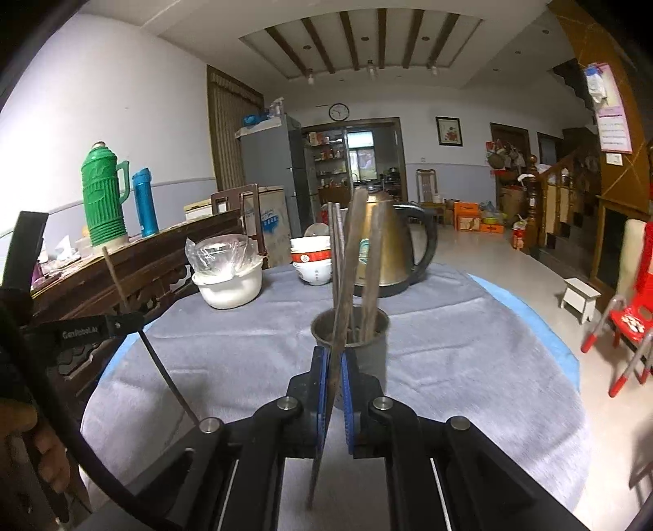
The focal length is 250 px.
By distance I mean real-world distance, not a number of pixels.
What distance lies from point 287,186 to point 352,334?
2.836 metres

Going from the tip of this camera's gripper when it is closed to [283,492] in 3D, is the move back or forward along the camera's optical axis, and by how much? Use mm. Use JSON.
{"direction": "forward", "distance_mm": 45}

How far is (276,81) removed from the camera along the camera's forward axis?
2.917 meters

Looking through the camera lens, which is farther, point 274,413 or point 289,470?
point 289,470

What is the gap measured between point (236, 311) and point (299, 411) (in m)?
0.503

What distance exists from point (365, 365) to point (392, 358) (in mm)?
124

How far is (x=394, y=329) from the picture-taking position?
0.409 meters

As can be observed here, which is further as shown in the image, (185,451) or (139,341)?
(139,341)

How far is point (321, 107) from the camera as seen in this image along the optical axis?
3.765 m

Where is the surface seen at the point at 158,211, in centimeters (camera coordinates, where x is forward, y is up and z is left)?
(154.2, 59.1, 133.0)

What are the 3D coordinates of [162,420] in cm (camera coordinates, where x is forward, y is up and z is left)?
(24.9, -18.1, 22.9)

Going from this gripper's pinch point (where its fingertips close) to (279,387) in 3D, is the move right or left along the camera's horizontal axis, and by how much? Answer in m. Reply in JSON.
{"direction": "left", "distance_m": 0.069}

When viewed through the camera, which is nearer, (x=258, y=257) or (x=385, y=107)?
(x=258, y=257)

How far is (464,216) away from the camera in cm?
357.9

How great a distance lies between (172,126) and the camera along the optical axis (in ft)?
5.019

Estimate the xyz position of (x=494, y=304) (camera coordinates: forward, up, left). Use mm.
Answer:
(408, -31, -316)

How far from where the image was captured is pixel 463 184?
394.5 centimetres

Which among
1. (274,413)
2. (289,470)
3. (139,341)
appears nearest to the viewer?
(274,413)

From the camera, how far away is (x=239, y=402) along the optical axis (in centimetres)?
28.8

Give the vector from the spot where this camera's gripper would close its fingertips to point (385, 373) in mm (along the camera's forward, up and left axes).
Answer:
(132, -57, -59)

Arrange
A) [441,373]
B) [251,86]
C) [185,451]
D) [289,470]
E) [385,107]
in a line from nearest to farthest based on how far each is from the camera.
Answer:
[185,451] → [289,470] → [441,373] → [251,86] → [385,107]

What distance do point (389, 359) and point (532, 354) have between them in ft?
0.719

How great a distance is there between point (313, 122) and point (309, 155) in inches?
35.88

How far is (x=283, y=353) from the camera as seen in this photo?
38.2 cm

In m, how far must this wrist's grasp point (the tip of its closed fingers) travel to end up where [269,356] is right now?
0.276

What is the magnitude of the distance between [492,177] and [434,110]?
1.693 metres

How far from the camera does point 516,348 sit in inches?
11.61
